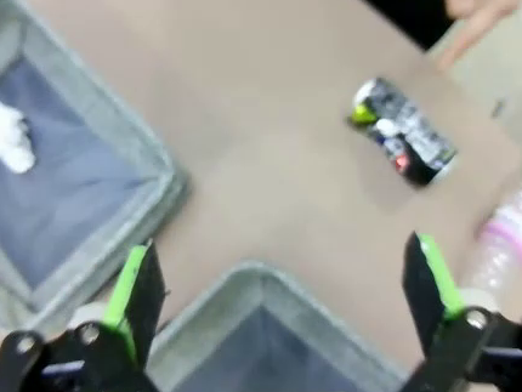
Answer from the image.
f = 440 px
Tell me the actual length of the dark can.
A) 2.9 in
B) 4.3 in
B) 4.3 in

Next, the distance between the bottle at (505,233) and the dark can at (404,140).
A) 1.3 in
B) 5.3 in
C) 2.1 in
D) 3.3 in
B) 5.3 in

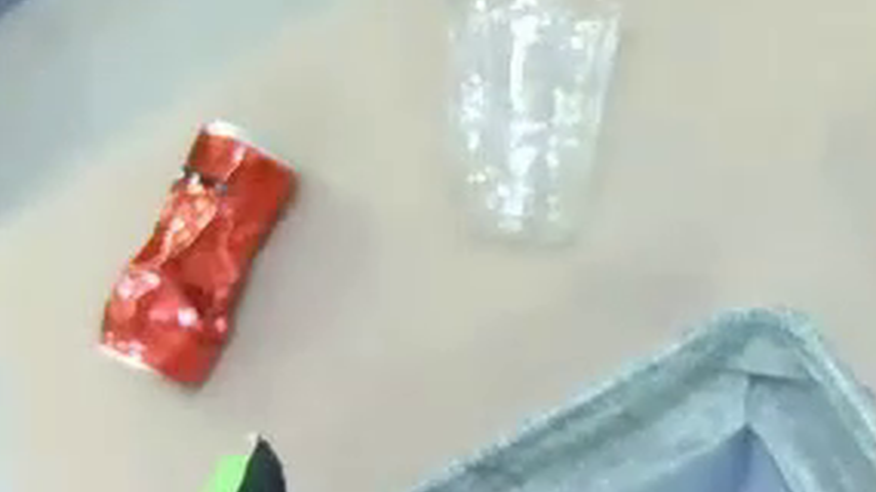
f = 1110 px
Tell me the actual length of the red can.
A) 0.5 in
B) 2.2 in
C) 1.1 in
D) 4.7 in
D) 4.7 in

